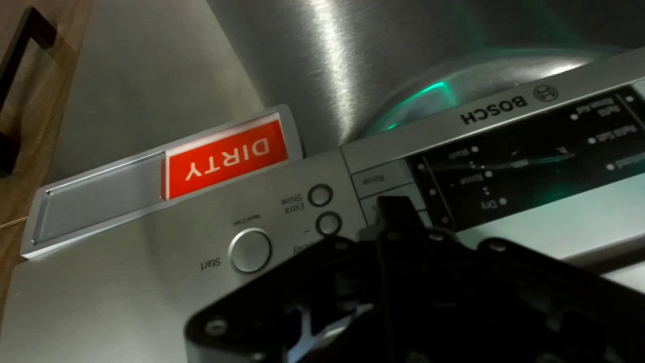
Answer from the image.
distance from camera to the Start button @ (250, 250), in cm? ~18.6 cm
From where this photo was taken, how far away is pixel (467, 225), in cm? ~17.2 cm
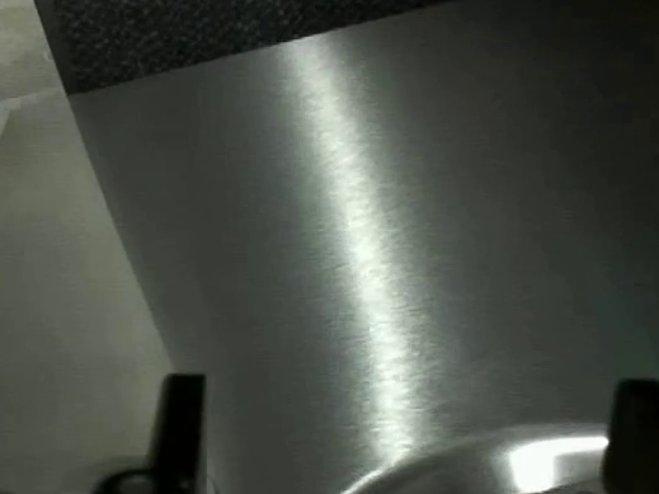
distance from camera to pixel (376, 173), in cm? ~62.4 cm
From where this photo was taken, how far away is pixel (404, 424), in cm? ~40.0 cm
